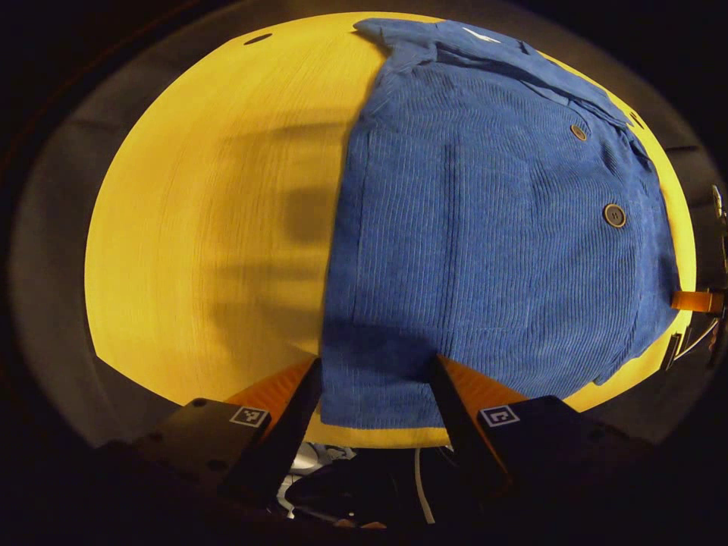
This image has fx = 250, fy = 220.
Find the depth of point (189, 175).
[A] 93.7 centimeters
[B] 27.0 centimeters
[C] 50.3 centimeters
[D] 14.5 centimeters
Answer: [D] 14.5 centimeters
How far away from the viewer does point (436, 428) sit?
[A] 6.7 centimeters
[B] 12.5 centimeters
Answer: [B] 12.5 centimeters
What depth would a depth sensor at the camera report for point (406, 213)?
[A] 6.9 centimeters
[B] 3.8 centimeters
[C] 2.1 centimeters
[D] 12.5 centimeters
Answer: [D] 12.5 centimeters
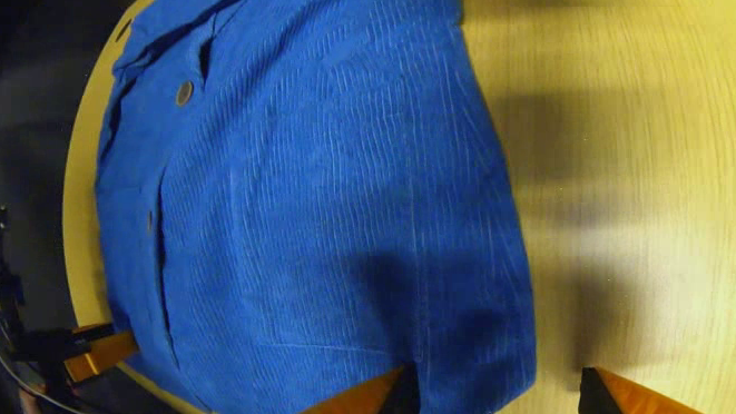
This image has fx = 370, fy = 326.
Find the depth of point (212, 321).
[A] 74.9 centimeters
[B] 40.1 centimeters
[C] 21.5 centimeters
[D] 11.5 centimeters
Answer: [C] 21.5 centimeters
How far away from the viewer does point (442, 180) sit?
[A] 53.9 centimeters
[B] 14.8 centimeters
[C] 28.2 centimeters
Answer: [B] 14.8 centimeters
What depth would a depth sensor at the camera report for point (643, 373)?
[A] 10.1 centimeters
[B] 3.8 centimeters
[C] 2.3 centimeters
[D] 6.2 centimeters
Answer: [A] 10.1 centimeters
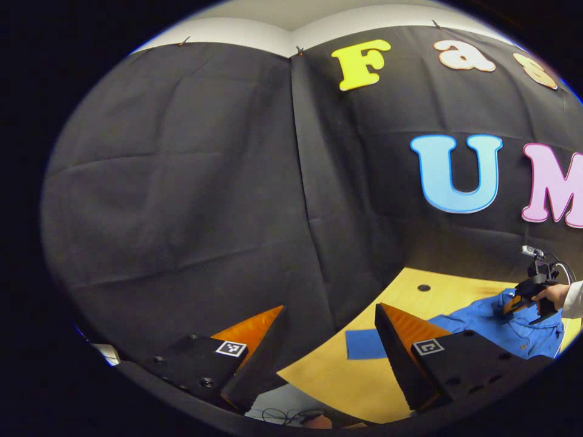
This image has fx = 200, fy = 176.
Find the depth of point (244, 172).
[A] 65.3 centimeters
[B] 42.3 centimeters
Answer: [A] 65.3 centimeters
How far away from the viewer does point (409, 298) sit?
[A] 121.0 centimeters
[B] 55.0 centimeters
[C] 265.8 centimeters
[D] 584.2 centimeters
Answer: [B] 55.0 centimeters
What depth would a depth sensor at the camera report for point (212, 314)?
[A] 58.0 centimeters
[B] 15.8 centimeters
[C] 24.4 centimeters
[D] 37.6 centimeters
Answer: [A] 58.0 centimeters
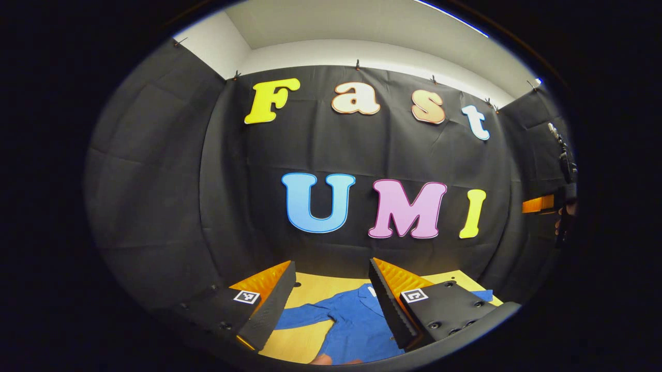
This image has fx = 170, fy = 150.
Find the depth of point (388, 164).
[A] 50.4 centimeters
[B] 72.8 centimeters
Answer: [B] 72.8 centimeters
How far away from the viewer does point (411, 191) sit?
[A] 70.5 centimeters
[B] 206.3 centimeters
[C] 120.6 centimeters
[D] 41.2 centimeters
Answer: [A] 70.5 centimeters
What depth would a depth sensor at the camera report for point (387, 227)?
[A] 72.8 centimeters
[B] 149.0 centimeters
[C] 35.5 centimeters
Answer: [A] 72.8 centimeters
